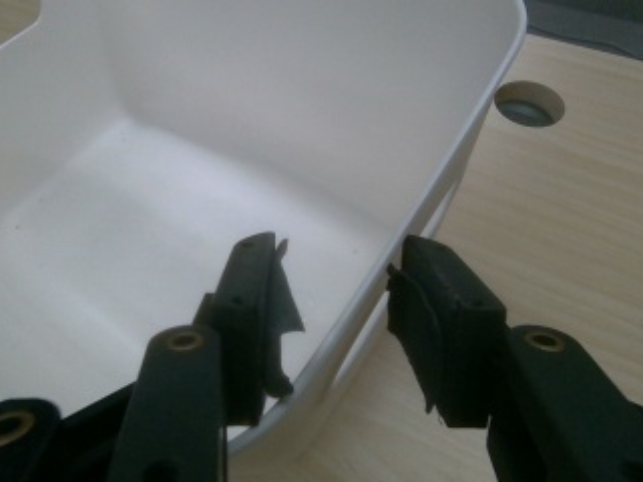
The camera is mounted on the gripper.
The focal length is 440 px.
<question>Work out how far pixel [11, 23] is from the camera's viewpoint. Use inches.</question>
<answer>15.5 in</answer>
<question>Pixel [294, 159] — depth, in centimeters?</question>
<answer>26.9 cm</answer>
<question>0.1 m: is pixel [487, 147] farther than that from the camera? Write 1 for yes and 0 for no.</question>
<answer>1</answer>
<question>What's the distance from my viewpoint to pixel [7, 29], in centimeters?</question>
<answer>38.9 cm</answer>
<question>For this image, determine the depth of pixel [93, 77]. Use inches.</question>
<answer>11.5 in</answer>
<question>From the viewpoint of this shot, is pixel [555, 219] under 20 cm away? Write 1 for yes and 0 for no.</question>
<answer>0</answer>
